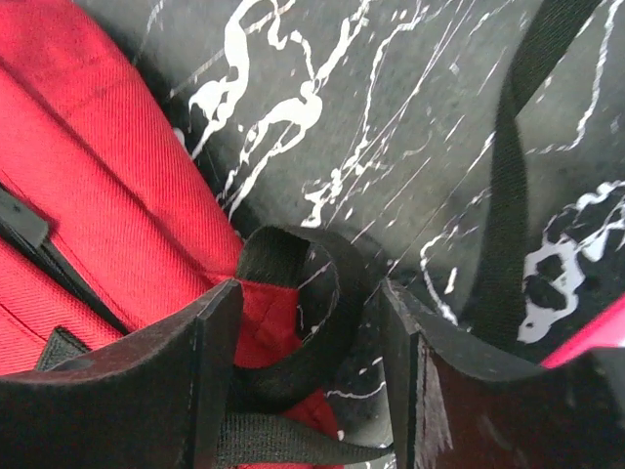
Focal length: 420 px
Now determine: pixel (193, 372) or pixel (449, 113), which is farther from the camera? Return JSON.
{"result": "pixel (449, 113)"}
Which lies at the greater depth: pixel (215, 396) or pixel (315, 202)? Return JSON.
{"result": "pixel (315, 202)"}
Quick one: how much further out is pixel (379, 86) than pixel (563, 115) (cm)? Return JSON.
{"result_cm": 2.4}
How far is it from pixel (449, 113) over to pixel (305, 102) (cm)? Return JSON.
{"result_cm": 6.4}
